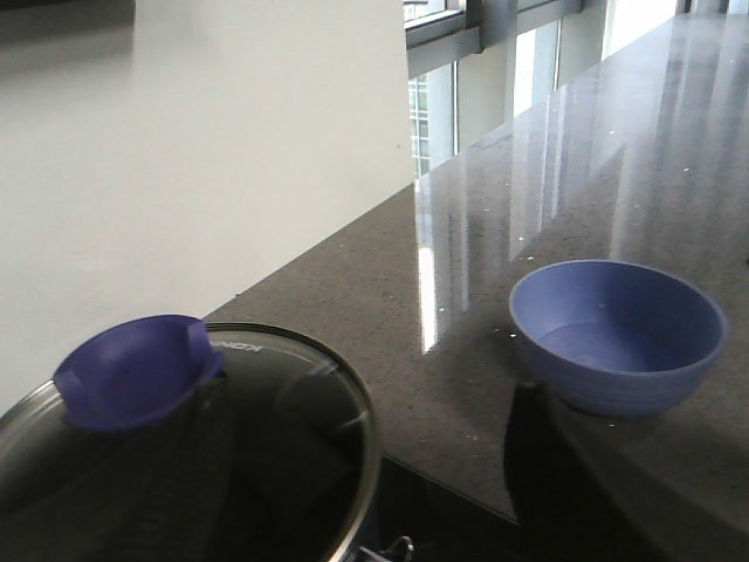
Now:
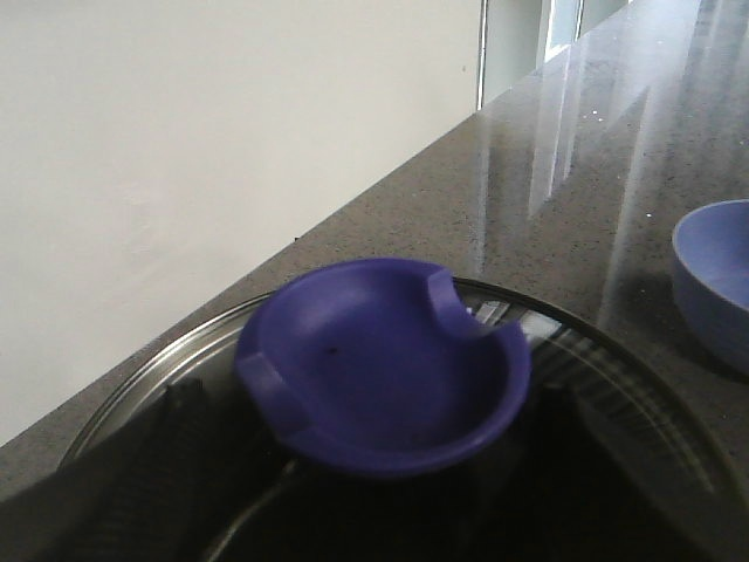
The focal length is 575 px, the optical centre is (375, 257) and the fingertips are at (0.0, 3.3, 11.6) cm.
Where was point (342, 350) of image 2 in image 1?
[131, 372]
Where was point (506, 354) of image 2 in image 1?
[206, 368]
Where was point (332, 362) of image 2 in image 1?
[123, 378]
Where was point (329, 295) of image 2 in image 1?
[124, 339]
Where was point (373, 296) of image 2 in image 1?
[153, 339]
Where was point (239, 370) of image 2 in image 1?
[58, 381]
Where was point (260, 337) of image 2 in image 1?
[72, 363]
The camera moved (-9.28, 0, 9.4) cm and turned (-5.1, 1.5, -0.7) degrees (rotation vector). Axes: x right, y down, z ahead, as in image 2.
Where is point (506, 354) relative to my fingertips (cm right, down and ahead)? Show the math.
Same point in image 1: (206, 368)
Lens distortion: small
Without the rotation = (206, 368) rotated by (5.1, -1.5, 0.7) degrees = (191, 314)
Parallax in x = 191 - 506 = -315 px
Pixels from centre = 191 - 375 = -184 px
Depth = (focal length * move right - pixels from centre * move ahead) / parallax = (575 * (-9.28) - (-184) * 9.4) / (-315) = (-5336 - (-1729.6)) / (-315) = -3606.4 / (-315) = 11.4 cm
Right of the camera = (x - centre x) * depth / focal length = (506 - 375) * 11.4 / 575 = 2.6 cm
Down from the camera = (y - centre y) * depth / focal length = (354 - 257) * 11.4 / 575 = 1.9 cm
Offset = (right, down, depth) - fingertips = (2.6, 1.9, 11.4) - (0.0, 3.3, 11.6) = (2.6, -1.4, -0.2) cm
If I closed now, would that point be between the fingertips? maybe
